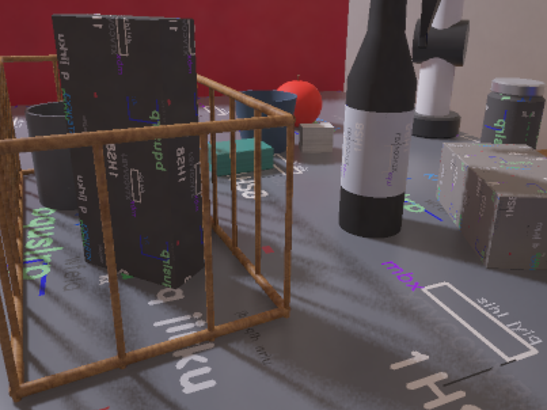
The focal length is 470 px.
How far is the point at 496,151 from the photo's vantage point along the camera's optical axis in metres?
0.462

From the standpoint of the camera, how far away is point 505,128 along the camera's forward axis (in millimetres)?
558

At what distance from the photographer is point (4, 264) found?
275mm

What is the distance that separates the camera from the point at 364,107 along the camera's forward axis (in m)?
0.385

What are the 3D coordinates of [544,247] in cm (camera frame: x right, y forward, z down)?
(21.5, 36.7, 3.3)

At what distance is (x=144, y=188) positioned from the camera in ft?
1.079

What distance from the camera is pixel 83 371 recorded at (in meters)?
0.267

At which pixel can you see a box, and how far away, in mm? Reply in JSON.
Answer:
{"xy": [523, 208], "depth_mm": 355}

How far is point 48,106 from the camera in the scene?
0.497 m

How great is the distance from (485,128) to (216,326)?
0.451 metres

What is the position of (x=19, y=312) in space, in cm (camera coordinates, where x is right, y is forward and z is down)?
(-16.0, 31.4, 6.7)

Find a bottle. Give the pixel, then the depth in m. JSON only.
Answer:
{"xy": [379, 113], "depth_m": 0.381}

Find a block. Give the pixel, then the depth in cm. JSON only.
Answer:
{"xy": [315, 137], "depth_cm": 66.2}

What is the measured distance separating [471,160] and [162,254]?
0.948 feet

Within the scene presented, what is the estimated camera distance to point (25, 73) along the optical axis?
921mm

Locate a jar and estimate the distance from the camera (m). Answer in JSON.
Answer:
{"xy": [513, 112], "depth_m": 0.547}
